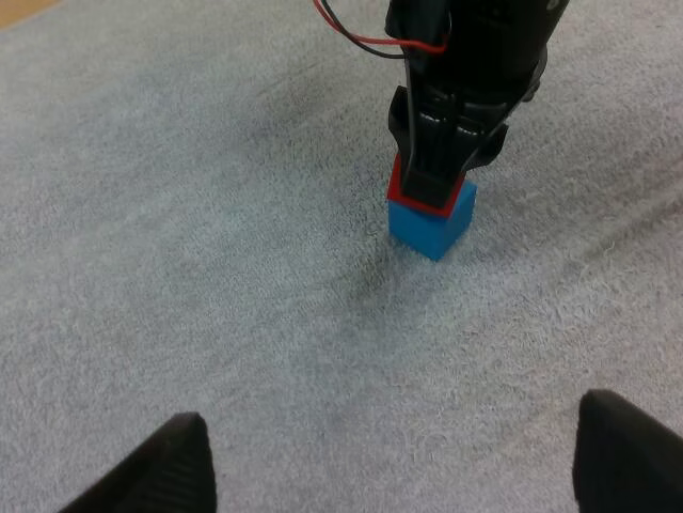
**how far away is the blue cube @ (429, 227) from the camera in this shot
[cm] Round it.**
35

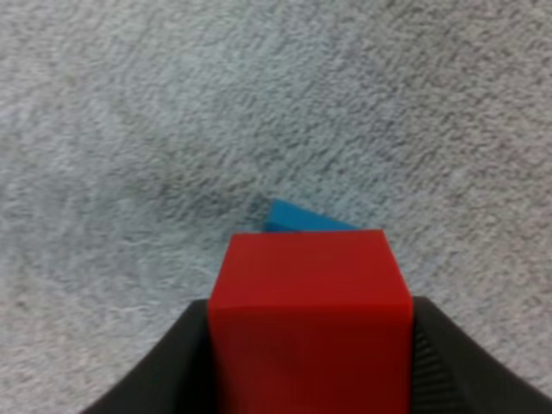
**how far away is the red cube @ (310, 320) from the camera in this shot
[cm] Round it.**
11

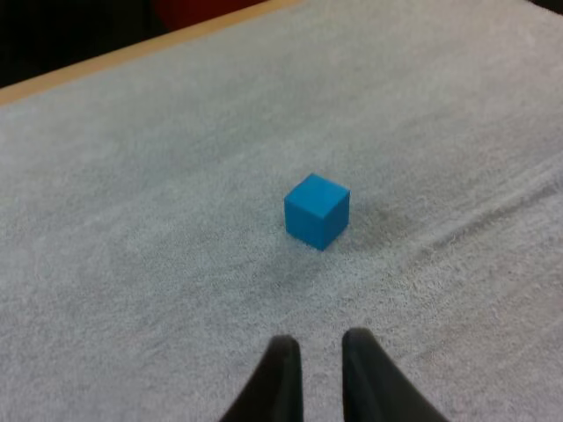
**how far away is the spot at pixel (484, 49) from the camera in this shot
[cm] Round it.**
56

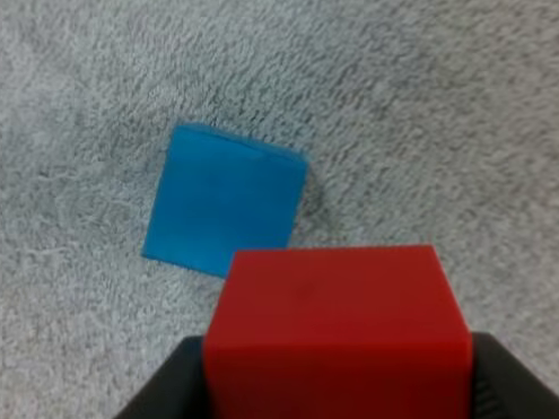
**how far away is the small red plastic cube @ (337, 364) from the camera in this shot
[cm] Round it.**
11

